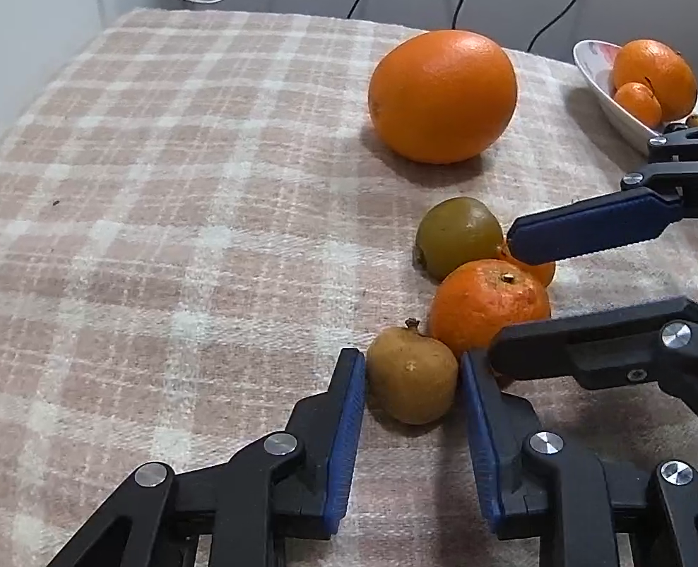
the checked cloth at [140, 204] distance from viewpoint - 0.165 metres
depth of the greenish fruit at [460, 236] - 0.148 metres
distant one of the big orange at [444, 95], the small brown-yellow fruit at [412, 380] - the big orange
the mandarin at [489, 306] distance to camera - 0.119 metres
point [237, 66] camera depth - 0.236 metres
